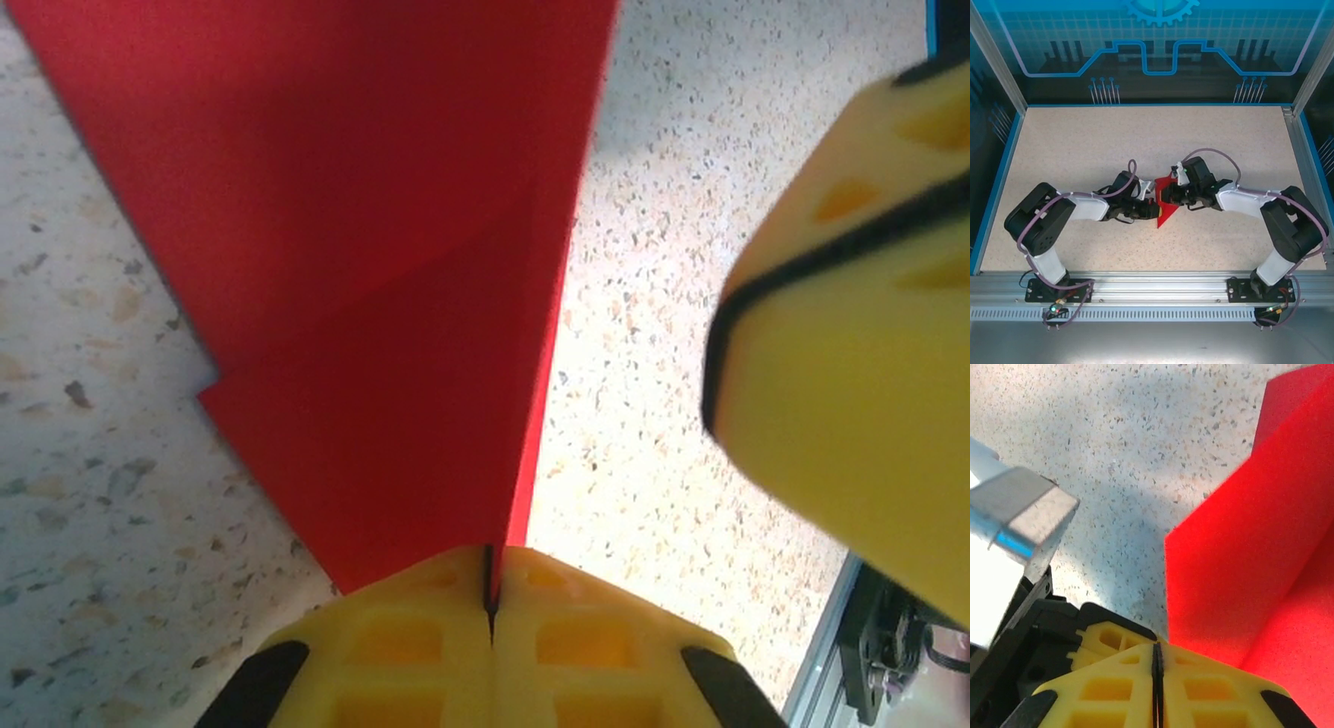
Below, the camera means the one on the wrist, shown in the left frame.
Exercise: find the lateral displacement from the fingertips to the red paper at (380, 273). Something like 0.8 in to the left.
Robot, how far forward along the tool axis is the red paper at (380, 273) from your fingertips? About 1.2 in, forward only.
